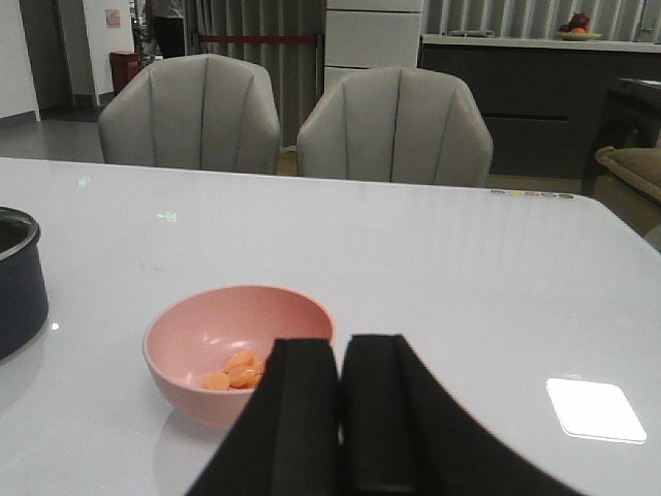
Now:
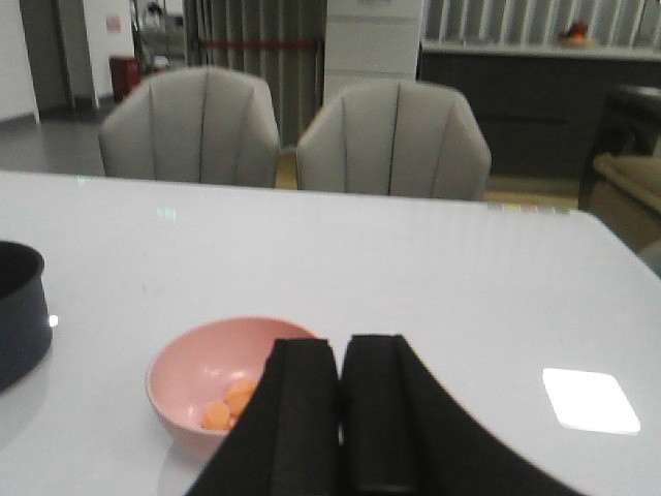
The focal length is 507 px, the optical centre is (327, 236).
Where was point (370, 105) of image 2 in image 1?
[371, 93]
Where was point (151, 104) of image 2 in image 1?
[151, 92]
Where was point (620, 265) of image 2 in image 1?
[625, 245]
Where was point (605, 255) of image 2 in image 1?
[610, 236]
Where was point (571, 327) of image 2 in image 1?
[576, 303]
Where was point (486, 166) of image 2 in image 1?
[488, 156]
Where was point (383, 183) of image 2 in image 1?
[385, 173]
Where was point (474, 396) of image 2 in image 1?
[479, 368]
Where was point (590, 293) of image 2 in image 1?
[595, 272]
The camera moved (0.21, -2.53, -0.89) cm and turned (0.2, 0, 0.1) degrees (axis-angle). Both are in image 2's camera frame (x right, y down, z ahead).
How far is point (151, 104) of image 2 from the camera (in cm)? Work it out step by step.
In image 1: (151, 92)
Lens distortion: small
Without the rotation = (151, 92) rotated by (-0.2, 0, -0.1) degrees = (151, 94)
Disparity in y = 94 - 104 = -10 px
Pixels from centre = 94 - 236 = -142 px
Depth = (focal length · move down - pixels from centre · move ahead) / disparity = (507 · (-2.53) - (-142) · (-0.89)) / (-10) = (-1282.71 - 126.38) / (-10) = -1409.09 / (-10) = 140.9 cm
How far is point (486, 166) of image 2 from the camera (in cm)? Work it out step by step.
In image 1: (488, 156)
Lens distortion: small
Without the rotation = (488, 156) rotated by (-0.2, 0, -0.1) degrees = (488, 158)
Disparity in y = 158 - 166 = -8 px, too small to triangulate
Depth by eye ≈ 122.8 cm
